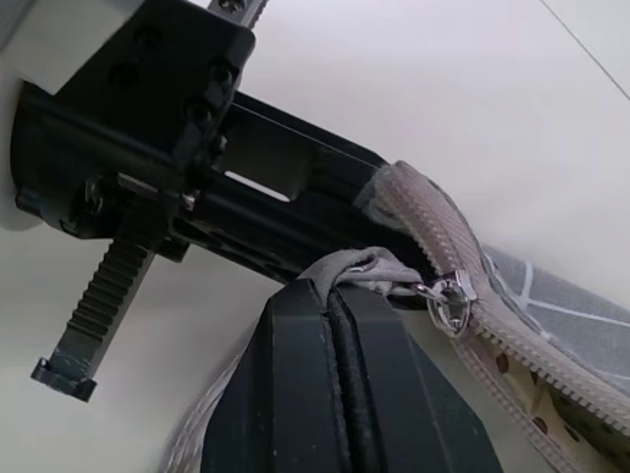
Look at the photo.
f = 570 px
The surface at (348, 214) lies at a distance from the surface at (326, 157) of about 14 mm.
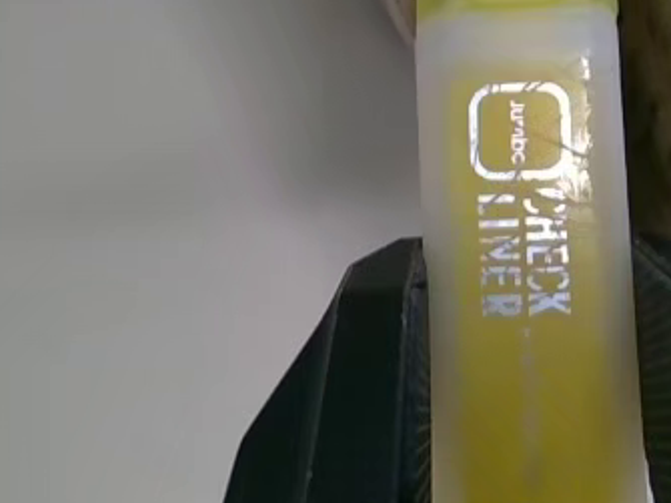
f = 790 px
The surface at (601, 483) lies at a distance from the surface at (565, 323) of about 18 mm.
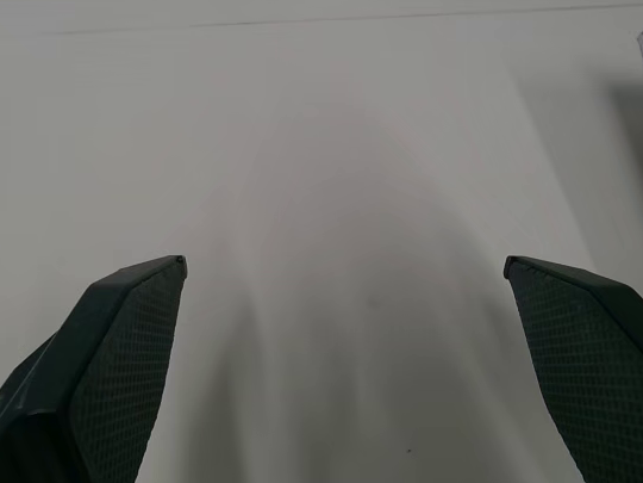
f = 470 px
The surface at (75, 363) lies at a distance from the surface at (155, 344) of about 25 mm.
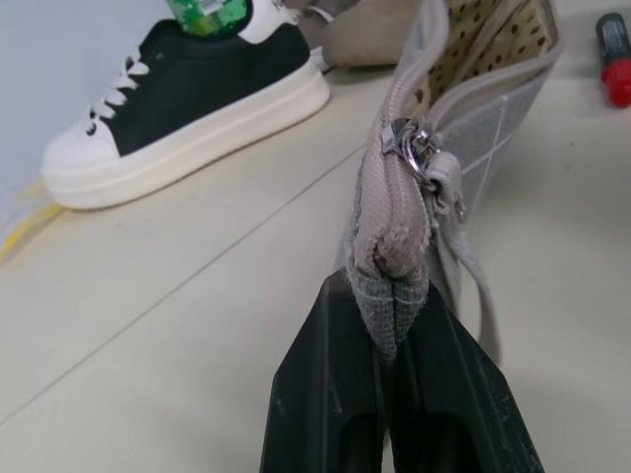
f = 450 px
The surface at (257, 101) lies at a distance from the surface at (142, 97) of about 90 mm.
